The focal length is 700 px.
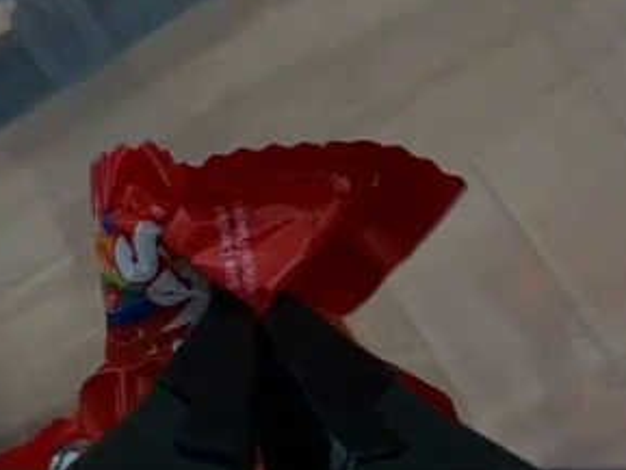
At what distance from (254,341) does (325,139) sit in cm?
14.5

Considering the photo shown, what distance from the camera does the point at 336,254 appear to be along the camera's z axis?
0.112 m

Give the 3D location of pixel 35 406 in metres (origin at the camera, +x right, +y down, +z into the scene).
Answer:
(-0.091, 0.057, 0.221)

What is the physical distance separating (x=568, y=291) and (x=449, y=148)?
53mm

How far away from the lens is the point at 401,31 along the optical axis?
228 mm

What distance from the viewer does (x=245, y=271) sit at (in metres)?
0.101

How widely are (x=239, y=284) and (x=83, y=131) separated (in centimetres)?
15.1

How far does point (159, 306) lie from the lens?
109mm

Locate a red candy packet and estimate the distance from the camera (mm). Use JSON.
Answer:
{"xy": [282, 217], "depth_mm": 105}

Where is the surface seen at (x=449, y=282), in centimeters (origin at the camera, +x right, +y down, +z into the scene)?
(3.9, 1.4, 22.1)

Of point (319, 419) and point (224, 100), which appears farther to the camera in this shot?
point (224, 100)

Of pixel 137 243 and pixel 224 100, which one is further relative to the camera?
pixel 224 100

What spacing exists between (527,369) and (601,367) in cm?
2.0

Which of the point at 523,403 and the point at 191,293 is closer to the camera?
the point at 191,293

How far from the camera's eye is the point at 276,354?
85 millimetres

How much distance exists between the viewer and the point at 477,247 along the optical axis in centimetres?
22.2

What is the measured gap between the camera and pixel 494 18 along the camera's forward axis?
8.94 inches

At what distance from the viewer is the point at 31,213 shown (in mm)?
226
